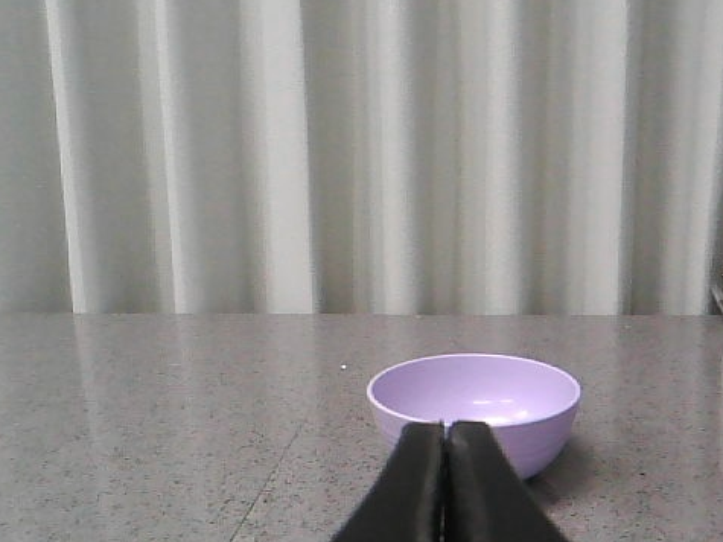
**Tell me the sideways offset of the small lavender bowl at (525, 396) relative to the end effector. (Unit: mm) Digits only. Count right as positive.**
+55

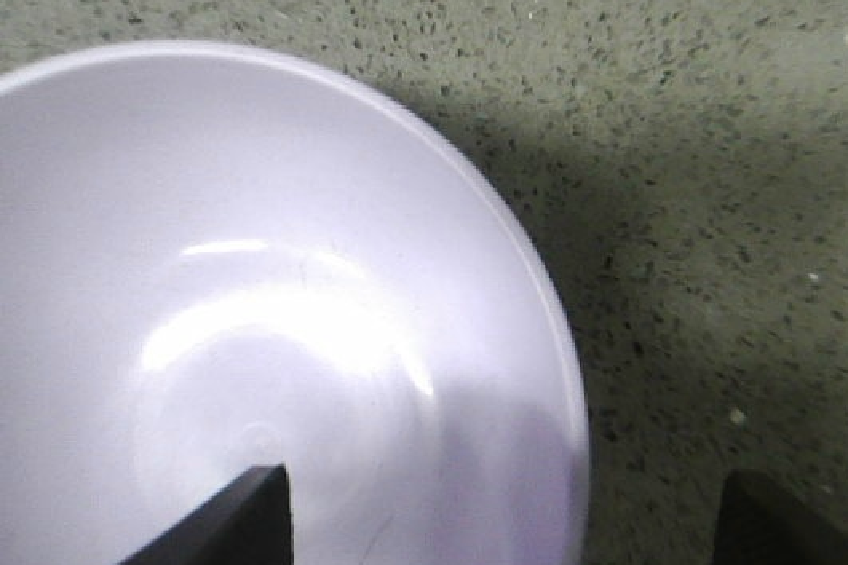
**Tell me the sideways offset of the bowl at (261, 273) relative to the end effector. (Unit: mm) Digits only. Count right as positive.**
-54

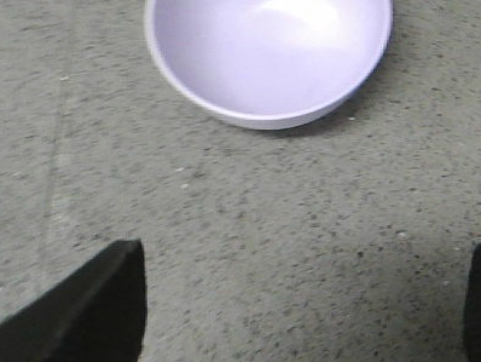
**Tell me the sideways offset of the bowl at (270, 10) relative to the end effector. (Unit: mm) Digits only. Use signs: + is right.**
-24

